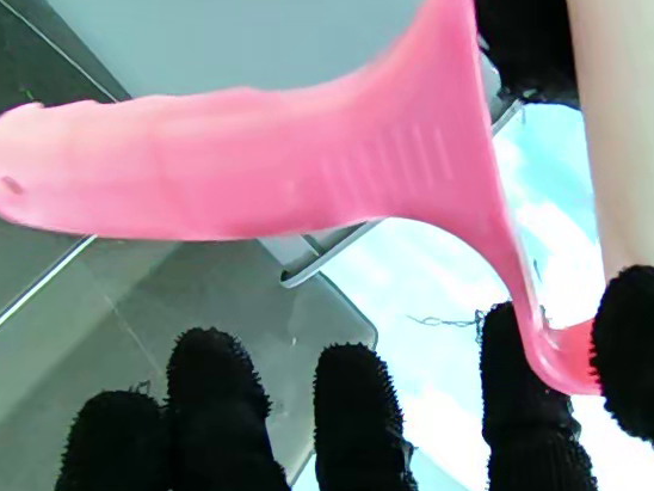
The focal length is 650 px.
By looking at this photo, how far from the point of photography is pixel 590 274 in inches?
27.21

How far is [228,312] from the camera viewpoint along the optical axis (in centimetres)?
50.8

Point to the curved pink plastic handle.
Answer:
(282, 161)

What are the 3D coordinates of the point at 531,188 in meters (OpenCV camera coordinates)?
(0.229, -0.064, 0.711)

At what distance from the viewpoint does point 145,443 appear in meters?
0.107

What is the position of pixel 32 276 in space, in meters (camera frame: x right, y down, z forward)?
(-0.184, 0.022, 0.463)

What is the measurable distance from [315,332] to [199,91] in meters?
0.226

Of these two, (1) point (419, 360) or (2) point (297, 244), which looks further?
(1) point (419, 360)

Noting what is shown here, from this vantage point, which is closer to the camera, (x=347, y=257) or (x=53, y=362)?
(x=53, y=362)

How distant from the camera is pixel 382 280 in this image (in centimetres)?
58.0

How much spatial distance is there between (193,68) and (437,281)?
318 mm

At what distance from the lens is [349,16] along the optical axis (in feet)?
1.056

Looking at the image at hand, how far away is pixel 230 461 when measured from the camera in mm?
103

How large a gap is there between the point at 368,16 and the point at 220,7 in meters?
0.075

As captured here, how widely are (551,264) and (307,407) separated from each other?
328 millimetres

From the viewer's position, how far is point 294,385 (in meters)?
0.508

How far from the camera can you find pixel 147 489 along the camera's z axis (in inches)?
4.05
